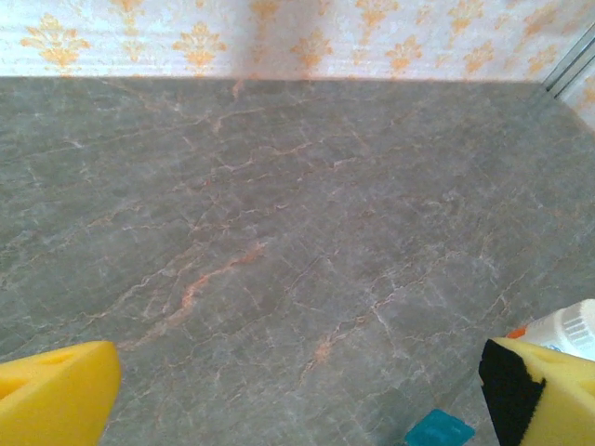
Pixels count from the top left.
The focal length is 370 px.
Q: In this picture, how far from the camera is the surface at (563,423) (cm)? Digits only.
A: 6.7
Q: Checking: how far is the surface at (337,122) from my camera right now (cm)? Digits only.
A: 45.4
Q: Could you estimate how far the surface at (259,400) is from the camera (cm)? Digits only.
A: 25.7
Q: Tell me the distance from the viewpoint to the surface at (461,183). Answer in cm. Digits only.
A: 44.1
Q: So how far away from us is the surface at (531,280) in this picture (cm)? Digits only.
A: 37.8
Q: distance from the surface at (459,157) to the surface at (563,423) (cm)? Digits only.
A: 45.2
